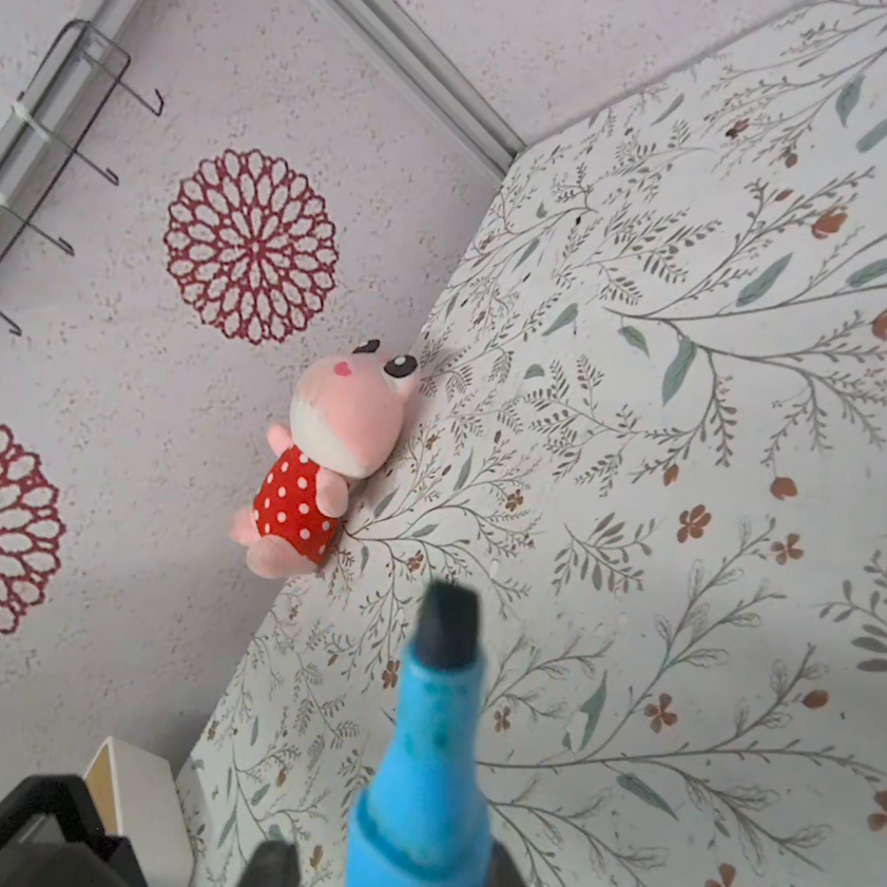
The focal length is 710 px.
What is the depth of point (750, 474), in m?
0.298
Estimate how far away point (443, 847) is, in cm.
6.7
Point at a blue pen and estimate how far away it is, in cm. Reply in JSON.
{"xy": [420, 840], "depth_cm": 6.7}
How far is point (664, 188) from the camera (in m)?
0.457
